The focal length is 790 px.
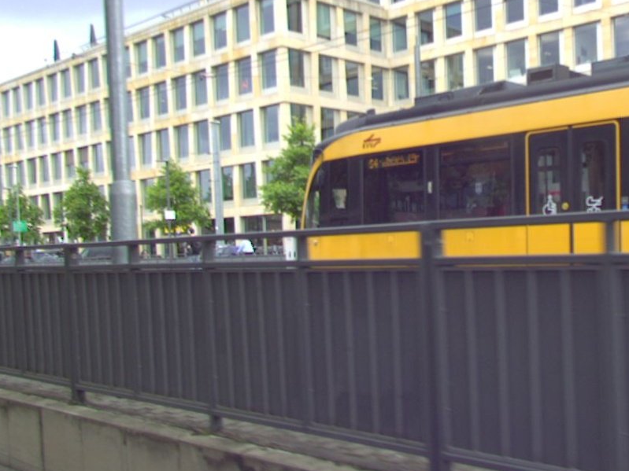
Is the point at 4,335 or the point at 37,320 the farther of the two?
the point at 4,335

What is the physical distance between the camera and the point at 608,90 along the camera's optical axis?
10.6m

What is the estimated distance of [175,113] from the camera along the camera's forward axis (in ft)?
215

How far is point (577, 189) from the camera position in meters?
10.9

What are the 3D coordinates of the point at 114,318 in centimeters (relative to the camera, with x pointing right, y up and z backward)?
(-108, -45, -450)

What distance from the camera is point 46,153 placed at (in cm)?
8165

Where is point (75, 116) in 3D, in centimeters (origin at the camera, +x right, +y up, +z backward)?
(-2182, 1073, -7765)

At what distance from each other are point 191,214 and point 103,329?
48.0 m

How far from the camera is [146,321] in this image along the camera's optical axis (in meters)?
4.28

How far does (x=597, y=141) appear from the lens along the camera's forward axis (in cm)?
1078

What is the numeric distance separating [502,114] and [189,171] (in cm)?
5302

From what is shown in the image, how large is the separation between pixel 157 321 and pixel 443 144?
9141 mm

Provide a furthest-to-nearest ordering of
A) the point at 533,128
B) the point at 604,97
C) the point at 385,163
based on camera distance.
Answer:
1. the point at 385,163
2. the point at 533,128
3. the point at 604,97

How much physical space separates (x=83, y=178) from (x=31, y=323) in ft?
197

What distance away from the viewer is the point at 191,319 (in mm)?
3985

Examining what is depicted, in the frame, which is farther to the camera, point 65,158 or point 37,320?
point 65,158

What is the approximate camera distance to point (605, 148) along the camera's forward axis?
1269cm

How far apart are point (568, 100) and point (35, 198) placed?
79290mm

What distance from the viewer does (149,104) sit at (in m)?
67.5

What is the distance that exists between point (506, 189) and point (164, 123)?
188ft

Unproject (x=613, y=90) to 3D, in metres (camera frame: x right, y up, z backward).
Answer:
(4.15, 1.97, -10.48)

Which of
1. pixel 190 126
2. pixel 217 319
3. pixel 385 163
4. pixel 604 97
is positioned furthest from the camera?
pixel 190 126

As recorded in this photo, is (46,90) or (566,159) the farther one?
(46,90)
